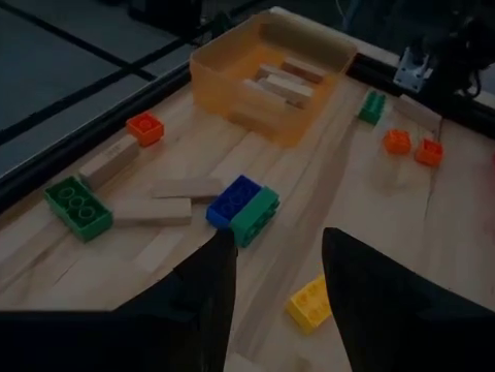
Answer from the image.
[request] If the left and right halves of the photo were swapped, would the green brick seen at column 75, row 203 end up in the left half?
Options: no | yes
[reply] no
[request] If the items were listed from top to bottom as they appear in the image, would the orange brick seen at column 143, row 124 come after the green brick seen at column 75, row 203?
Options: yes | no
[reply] no
